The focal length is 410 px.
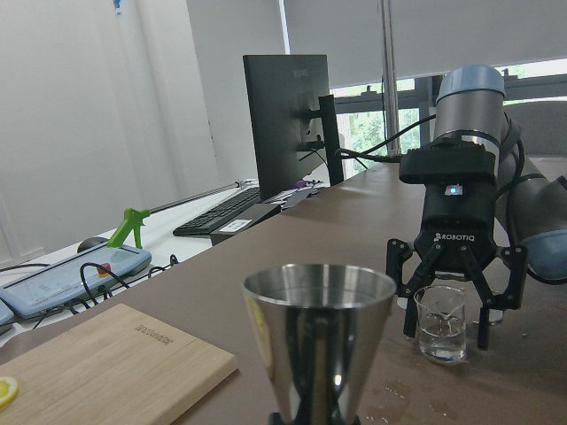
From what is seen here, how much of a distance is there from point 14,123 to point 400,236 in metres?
2.304

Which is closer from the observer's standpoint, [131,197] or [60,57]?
[60,57]

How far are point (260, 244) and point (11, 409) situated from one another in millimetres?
457

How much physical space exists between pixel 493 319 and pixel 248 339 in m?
0.264

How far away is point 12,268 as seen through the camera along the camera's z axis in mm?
1110

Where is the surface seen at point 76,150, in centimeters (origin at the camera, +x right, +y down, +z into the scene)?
(-125.3, -39.2, 249.1)

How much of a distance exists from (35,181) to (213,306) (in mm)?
2216

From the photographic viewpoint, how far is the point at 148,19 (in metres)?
2.344

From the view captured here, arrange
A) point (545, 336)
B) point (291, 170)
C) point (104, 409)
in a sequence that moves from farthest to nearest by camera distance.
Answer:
point (291, 170) → point (545, 336) → point (104, 409)

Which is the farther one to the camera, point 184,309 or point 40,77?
point 40,77

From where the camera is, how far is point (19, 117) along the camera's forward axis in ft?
7.349

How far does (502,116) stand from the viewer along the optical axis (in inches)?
17.91

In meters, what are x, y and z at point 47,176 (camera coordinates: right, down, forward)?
(-1.366, -0.221, 2.377)

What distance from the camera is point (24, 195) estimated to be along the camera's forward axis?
7.514ft

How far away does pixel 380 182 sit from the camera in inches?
42.30

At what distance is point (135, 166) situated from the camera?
9.090 ft

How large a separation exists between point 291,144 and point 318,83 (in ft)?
0.933

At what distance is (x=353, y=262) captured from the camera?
65.0 centimetres

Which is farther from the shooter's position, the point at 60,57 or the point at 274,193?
the point at 60,57

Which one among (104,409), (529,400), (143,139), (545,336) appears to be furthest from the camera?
(143,139)

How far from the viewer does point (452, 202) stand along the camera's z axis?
0.410 m

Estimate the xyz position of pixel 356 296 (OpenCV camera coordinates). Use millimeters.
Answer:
(27, 31, 156)

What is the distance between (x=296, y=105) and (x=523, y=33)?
1.605 m
